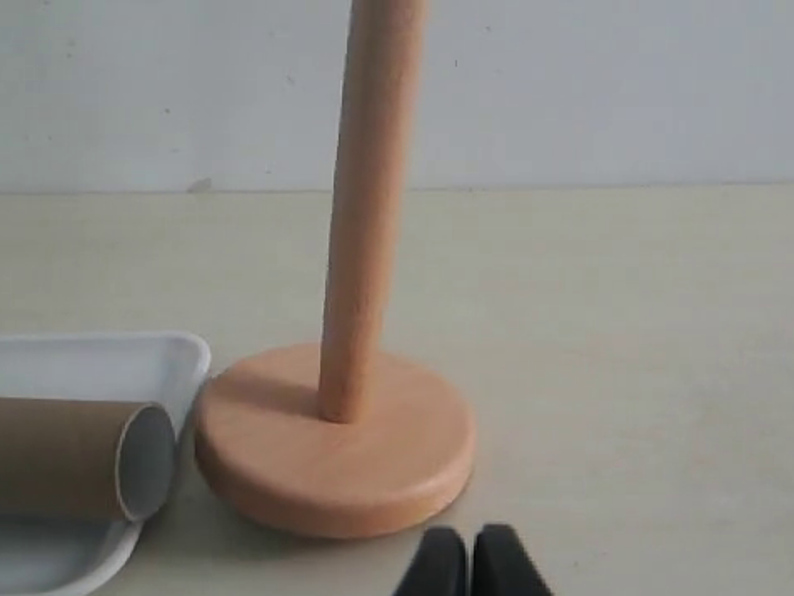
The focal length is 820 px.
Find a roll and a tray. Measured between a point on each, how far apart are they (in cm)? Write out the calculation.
Roll: at (32, 458), depth ≈ 32.8 cm
Tray: at (5, 566), depth ≈ 34.7 cm
Gap across the image ≈ 5.2 cm
Depth gap = 34.7 - 32.8 = 1.9 cm
Straight-line distance = sqrt(gap across the image^2 + depth gap^2) = sqrt(5.2^2 + 1.9^2) = 5.5 cm
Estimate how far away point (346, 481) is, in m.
0.36
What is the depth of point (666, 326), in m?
0.50
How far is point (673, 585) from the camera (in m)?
0.33
